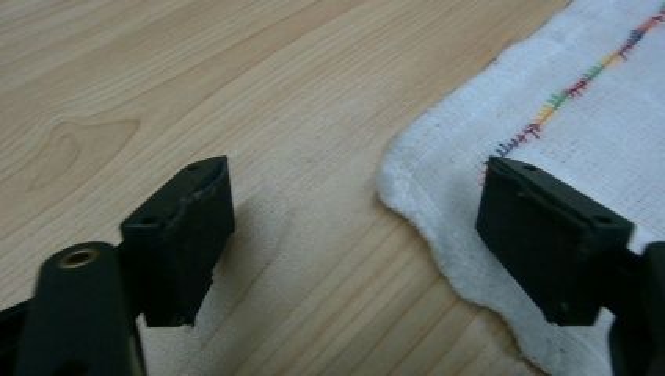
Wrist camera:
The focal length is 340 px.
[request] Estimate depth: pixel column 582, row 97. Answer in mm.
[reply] Somewhere near 126 millimetres.
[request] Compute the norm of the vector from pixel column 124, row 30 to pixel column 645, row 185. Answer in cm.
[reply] They're about 19.8 centimetres apart.
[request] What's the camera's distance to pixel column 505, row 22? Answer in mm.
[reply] The depth is 144 millimetres.
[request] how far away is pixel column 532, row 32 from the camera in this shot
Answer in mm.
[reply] Pixel column 532, row 32 sits about 142 millimetres away.
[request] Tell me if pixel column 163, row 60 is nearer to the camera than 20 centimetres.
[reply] Yes
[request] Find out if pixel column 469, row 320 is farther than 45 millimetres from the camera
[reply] Yes
